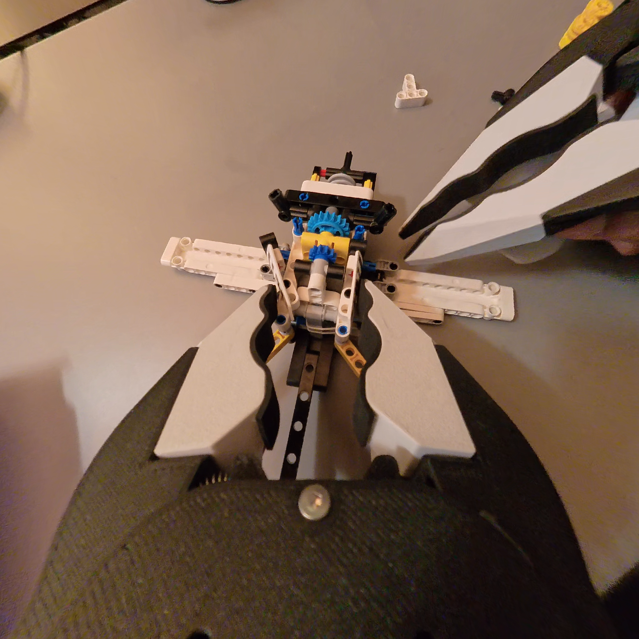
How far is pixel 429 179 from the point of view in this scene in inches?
7.86

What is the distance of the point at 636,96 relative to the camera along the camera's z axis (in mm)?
112

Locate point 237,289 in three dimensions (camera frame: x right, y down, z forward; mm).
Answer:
(-58, -21, 189)

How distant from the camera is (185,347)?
18.4 cm

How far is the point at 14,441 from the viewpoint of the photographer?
0.177 meters

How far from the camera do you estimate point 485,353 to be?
0.172 meters

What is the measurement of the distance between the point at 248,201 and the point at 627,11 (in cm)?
20.7

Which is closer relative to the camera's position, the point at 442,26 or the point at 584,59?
the point at 584,59

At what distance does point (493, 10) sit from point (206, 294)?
338 millimetres

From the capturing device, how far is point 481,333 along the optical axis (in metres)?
0.174

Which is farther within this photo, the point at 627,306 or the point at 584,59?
the point at 627,306

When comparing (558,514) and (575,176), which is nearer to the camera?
(558,514)

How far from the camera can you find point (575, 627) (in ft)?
0.125

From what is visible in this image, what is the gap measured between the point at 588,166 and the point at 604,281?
115 mm

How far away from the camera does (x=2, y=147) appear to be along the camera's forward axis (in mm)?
230

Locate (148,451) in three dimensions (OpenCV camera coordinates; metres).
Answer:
(-0.040, 0.031, 0.062)

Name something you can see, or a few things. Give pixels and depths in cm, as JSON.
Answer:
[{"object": "grey bench", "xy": [138, 138], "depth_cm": 22.3}, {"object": "brick-built model", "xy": [326, 248], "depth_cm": 12.9}]
